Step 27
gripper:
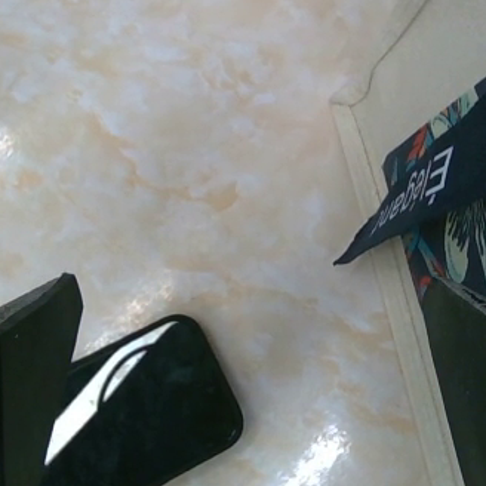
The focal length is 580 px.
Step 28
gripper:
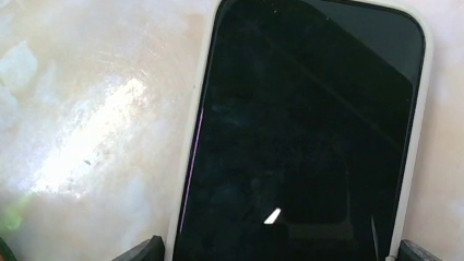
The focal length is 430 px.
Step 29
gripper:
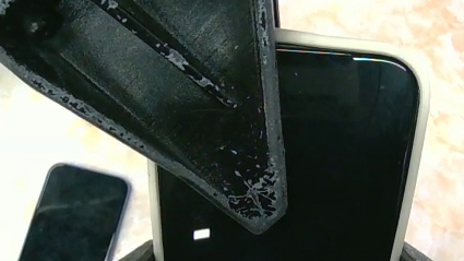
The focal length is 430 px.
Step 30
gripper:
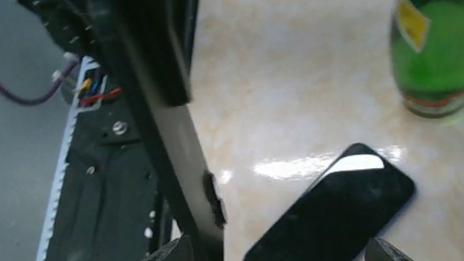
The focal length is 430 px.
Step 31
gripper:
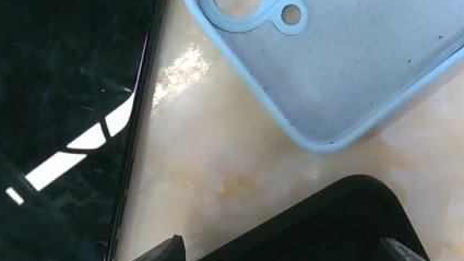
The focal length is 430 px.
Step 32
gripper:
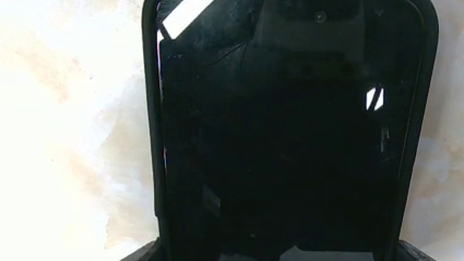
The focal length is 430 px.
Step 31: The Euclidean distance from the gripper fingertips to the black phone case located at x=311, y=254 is 0.6 inches.
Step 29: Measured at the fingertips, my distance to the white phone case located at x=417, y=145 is 2.4 inches.
